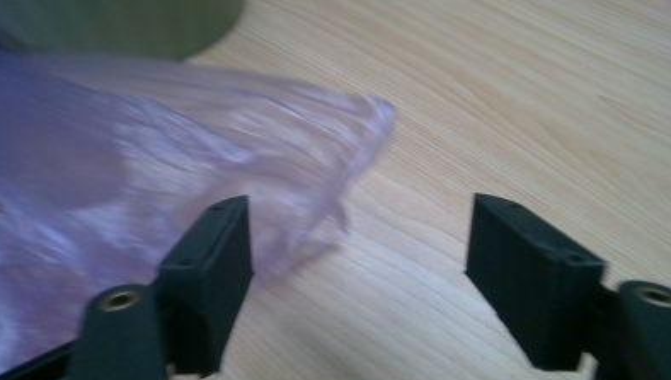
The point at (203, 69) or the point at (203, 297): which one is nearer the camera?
The point at (203, 297).
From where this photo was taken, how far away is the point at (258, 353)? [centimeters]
About 14.3 cm.
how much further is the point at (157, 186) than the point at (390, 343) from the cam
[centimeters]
About 2.5 cm.
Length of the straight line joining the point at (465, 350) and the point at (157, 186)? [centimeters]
About 15.7 cm.
